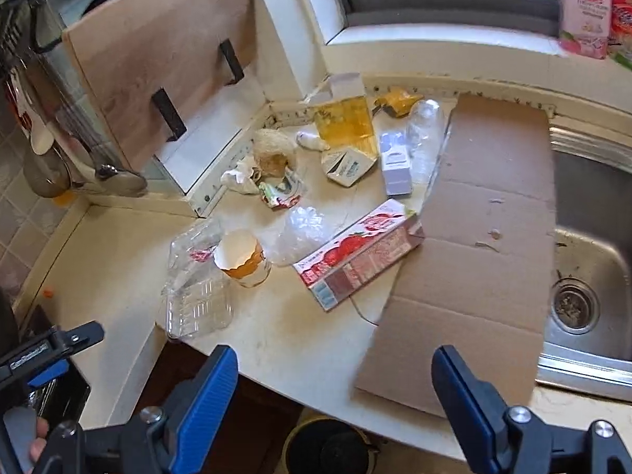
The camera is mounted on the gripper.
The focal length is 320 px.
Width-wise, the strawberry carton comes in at 5.9 cm.
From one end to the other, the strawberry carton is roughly 13.3 cm.
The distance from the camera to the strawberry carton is 31.3 cm.
